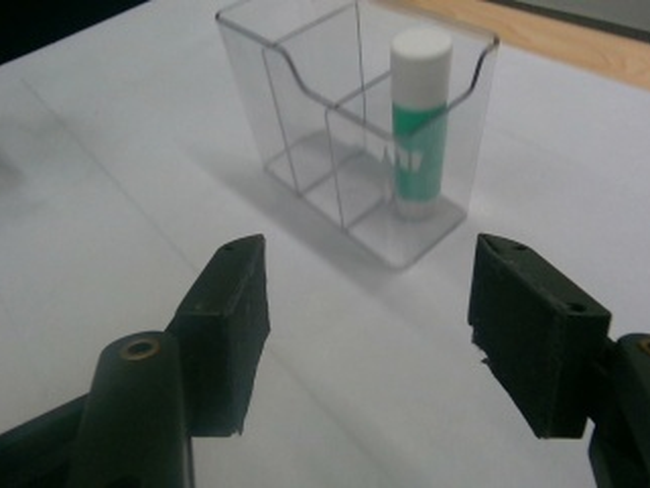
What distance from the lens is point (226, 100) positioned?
14.03 inches

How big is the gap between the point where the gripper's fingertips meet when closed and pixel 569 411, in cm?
5.4

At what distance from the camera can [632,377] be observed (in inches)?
2.39

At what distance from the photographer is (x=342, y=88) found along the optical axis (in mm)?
247

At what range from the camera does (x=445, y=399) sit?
185 millimetres

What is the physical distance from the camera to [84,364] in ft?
0.721

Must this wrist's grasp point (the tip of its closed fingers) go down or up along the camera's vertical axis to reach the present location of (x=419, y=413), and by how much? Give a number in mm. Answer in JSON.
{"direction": "down", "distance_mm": 64}

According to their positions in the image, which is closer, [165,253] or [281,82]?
[281,82]

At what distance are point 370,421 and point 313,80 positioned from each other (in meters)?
0.168

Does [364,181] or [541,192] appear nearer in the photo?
[364,181]

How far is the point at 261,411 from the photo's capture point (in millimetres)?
193

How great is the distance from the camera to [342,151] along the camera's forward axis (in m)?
0.196

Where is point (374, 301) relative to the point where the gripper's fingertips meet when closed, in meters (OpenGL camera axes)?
(0.015, -0.022, -0.108)

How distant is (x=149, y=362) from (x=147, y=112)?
342 mm

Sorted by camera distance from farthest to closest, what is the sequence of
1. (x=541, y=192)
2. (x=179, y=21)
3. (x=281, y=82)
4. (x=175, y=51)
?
(x=179, y=21) → (x=175, y=51) → (x=541, y=192) → (x=281, y=82)

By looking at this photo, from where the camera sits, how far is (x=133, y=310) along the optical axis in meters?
0.237

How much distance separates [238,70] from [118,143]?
154 mm

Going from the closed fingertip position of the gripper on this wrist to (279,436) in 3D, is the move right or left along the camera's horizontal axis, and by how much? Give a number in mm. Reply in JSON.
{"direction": "left", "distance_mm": 29}

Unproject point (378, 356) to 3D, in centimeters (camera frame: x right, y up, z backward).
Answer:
(2.5, -5.1, -20.1)

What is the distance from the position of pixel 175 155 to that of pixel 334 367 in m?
0.201

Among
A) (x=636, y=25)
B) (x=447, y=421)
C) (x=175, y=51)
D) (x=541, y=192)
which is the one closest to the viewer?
(x=447, y=421)

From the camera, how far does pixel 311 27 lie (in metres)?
0.209

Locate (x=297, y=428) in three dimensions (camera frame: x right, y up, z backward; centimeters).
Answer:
(-1.2, -7.8, -18.7)

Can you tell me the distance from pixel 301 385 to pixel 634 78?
0.344m

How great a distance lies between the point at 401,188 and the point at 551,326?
117 mm

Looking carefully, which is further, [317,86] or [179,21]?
[179,21]

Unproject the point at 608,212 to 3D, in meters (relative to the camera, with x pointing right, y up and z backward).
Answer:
(0.154, 0.017, -0.236)
